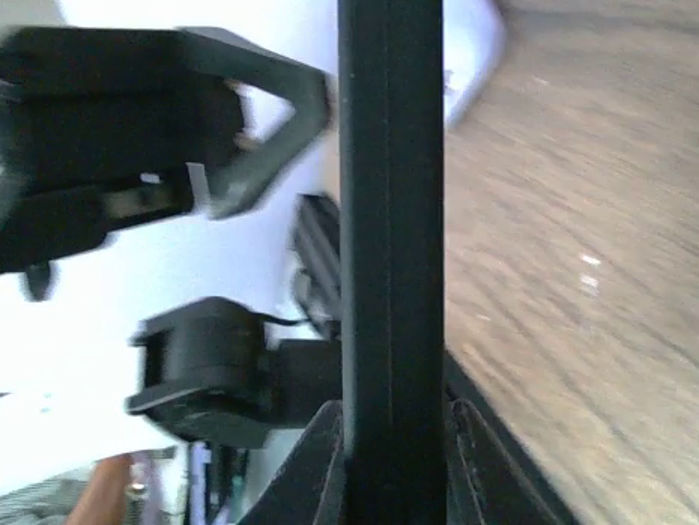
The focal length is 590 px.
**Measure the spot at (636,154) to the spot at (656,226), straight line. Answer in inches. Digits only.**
1.1

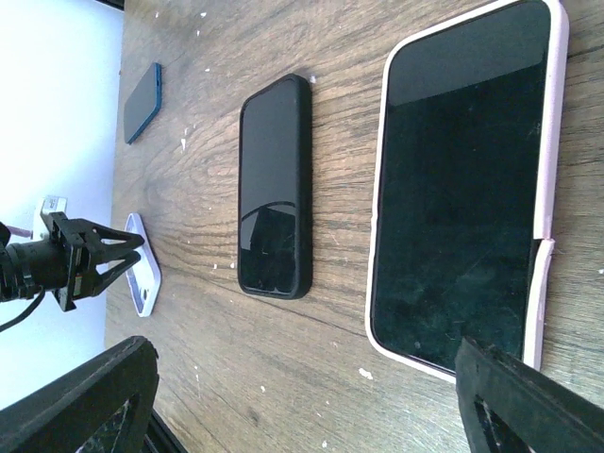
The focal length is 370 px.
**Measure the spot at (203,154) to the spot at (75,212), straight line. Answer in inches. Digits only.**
18.7

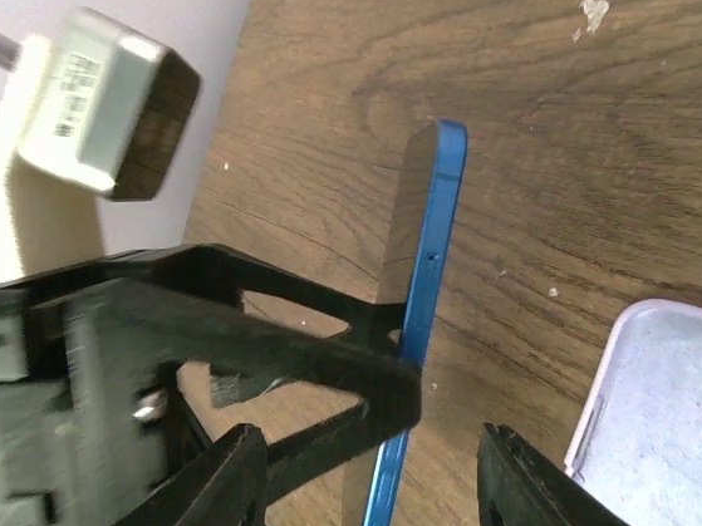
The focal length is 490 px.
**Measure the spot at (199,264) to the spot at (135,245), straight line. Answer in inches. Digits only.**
15.0

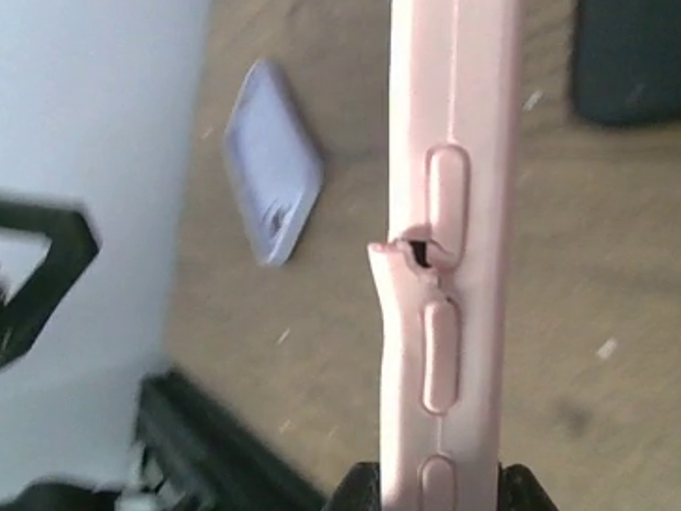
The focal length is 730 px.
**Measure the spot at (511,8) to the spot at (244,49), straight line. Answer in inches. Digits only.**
22.1

